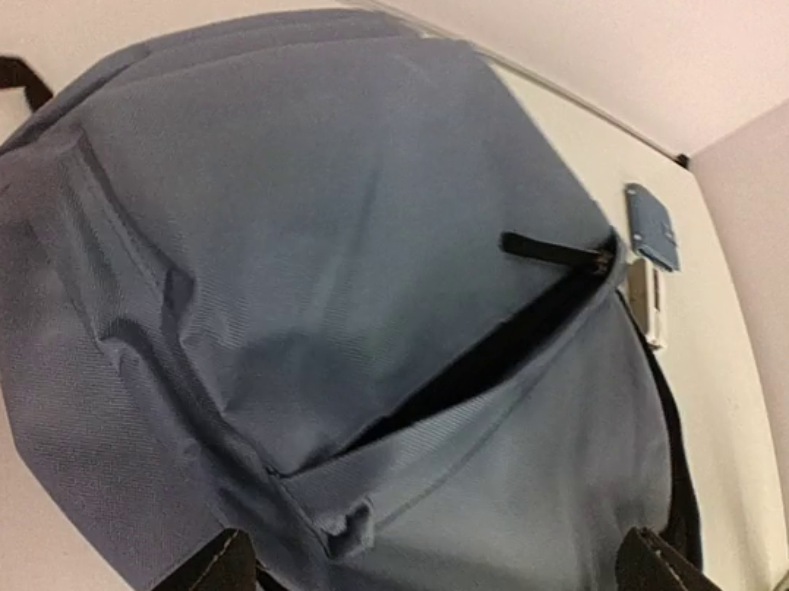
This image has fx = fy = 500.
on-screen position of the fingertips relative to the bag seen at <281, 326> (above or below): below
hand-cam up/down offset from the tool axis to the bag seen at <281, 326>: up: 0.008 metres
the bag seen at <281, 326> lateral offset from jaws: left: 0.056 metres
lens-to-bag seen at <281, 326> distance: 0.166 metres
